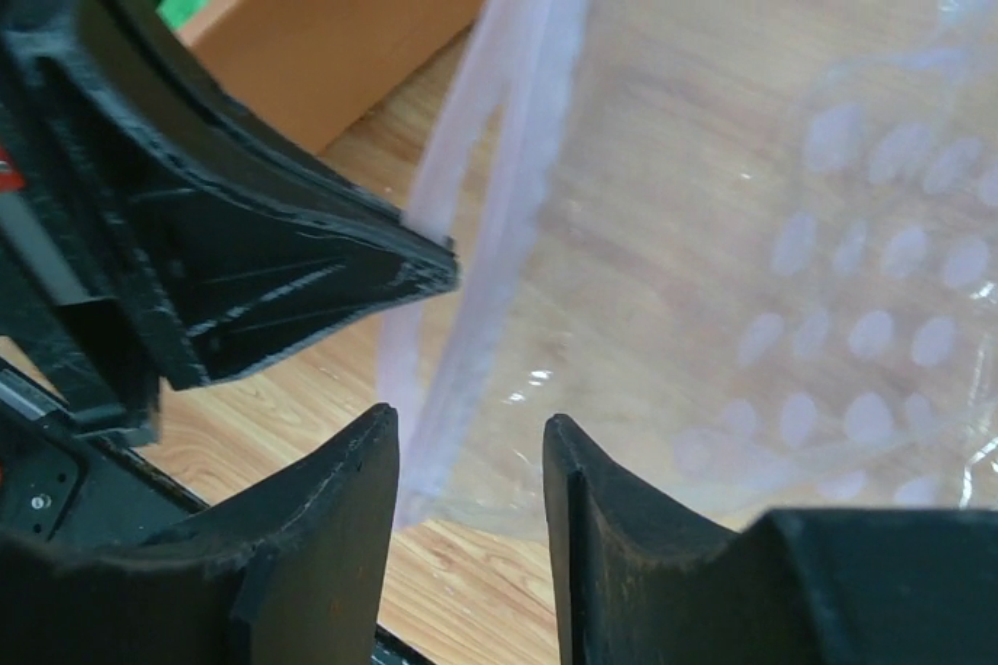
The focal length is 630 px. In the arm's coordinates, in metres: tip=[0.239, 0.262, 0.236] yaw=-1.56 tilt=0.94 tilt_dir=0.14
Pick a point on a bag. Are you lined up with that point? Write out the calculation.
Bag: pixel (792, 262)
Spot straight below the gripper: (554, 394)
Offset right in the image ≈ 0.133 m
Offset up in the image ≈ 0.073 m
Image right, in the arm's axes = (cos(yaw), sin(yaw)) = (cos(-1.56), sin(-1.56)) = (0.011, -1.000)
Image up, in the arm's axes = (-sin(yaw), cos(yaw)) = (1.000, 0.011)
Move = offset right · image right + offset up · image up = 0.133 · (0.011, -1.000) + 0.073 · (1.000, 0.011) = (0.074, -0.132) m
Target = tip + move = (0.239, 0.262) + (0.074, -0.132) = (0.313, 0.130) m
Length of the move = √(0.074² + (-0.132)²) = 0.151 m
Lined up (within 0.02 m)? 0.151 ≥ 0.02, so no
